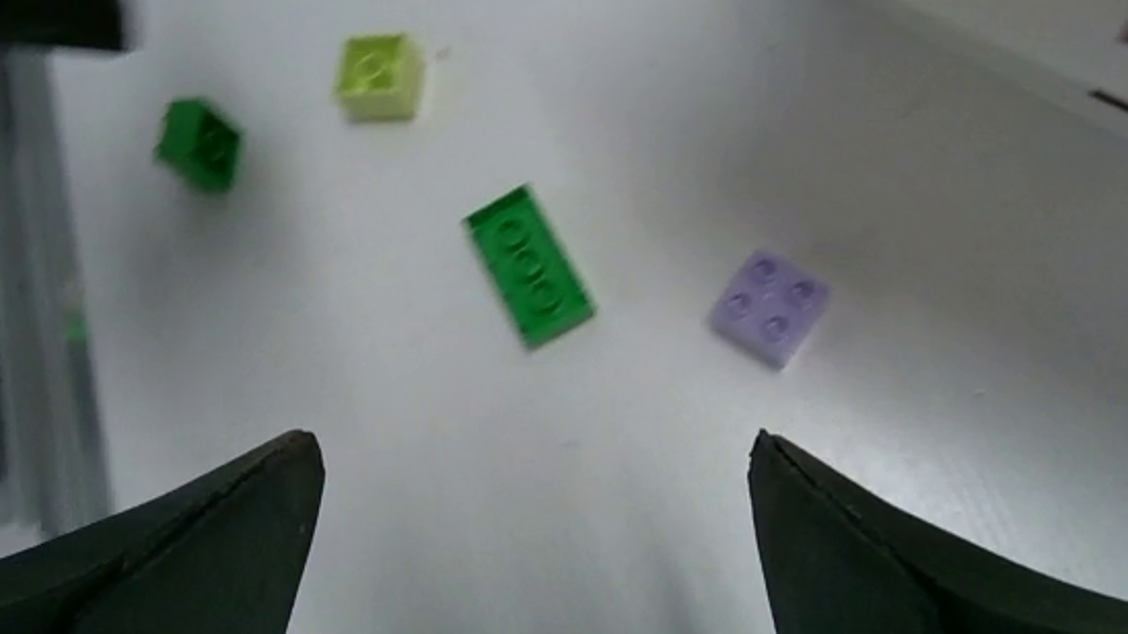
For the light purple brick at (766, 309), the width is 1.3 inches.
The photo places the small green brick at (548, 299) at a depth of 13.0 inches.
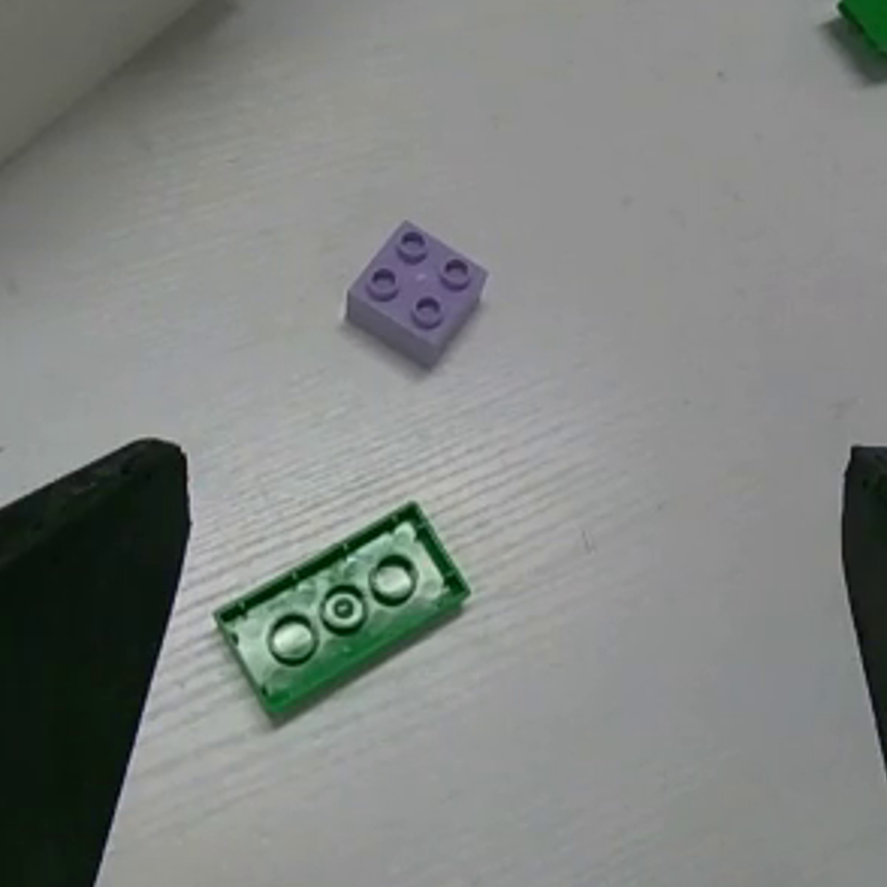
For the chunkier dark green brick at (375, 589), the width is 1.3 inches.
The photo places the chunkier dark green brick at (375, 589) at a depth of 13.0 inches.
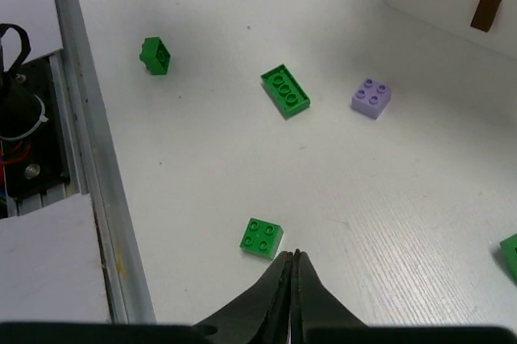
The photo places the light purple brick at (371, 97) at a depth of 16.0 inches.
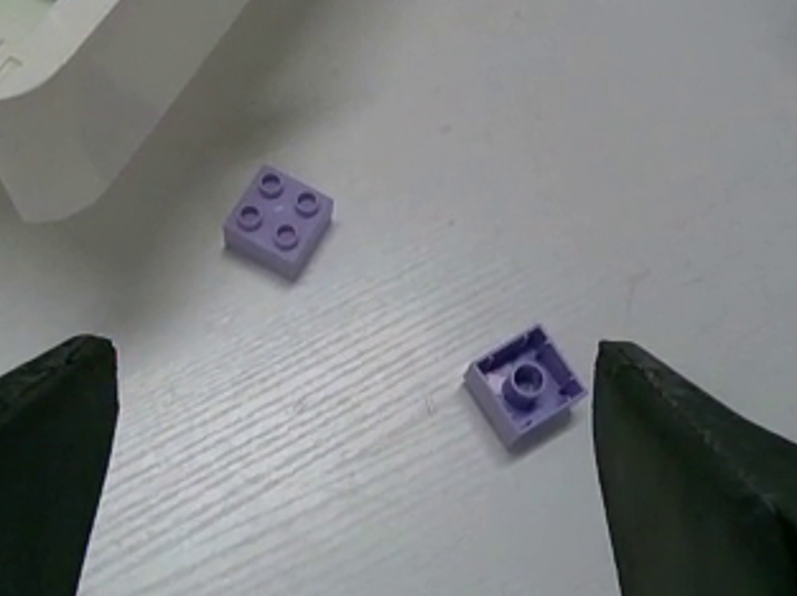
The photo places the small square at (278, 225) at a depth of 14.9 inches.
